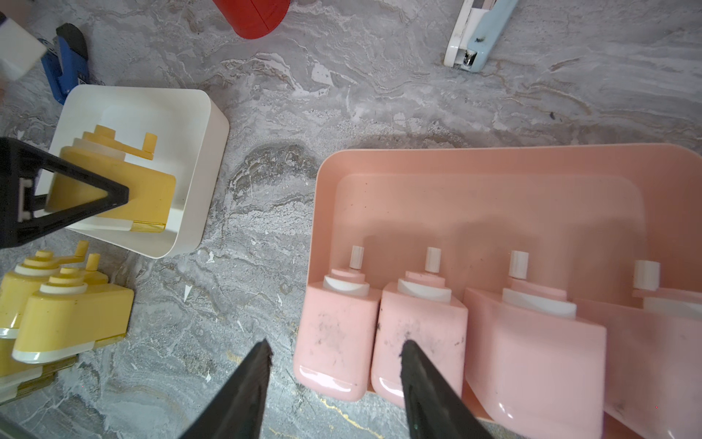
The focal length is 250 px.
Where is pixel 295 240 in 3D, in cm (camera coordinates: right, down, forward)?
(-4.5, 2.5, 27.0)

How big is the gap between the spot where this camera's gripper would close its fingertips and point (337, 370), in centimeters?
7.7

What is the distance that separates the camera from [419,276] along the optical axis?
165mm

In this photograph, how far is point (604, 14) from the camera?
22.0 centimetres

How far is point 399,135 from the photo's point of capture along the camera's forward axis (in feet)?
0.839

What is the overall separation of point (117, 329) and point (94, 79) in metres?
0.386

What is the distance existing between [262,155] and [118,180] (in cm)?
13.7

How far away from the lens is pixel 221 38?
34.4 cm

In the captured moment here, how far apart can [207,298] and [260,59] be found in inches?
11.28

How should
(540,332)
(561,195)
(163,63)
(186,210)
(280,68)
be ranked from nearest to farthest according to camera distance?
(540,332)
(561,195)
(186,210)
(280,68)
(163,63)

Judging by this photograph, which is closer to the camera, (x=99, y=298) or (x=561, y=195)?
(x=561, y=195)

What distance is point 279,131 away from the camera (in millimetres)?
296

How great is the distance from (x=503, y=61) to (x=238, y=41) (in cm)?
32.2

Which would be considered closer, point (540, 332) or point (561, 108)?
point (540, 332)

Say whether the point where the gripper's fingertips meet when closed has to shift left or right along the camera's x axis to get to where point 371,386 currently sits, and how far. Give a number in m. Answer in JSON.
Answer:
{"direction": "right", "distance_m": 0.024}

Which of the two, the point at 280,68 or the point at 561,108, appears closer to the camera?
the point at 561,108

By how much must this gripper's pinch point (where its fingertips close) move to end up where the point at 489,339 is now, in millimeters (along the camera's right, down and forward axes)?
(91, 19, 53)

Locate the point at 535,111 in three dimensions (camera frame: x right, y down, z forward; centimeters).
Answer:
(18.2, -8.9, 22.4)

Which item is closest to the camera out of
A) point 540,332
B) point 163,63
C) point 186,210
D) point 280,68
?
point 540,332

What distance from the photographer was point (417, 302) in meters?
0.153

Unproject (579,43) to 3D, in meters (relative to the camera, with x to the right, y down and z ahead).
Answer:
(0.221, -0.146, 0.222)

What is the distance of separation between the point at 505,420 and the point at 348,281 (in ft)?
0.369

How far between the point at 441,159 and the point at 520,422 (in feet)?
0.560

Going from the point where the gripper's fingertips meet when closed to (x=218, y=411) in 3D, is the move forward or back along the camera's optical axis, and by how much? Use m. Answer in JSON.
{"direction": "back", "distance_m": 0.032}

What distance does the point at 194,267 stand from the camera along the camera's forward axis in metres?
0.300

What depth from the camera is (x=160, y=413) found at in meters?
0.283

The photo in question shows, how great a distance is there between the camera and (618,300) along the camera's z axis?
0.615ft
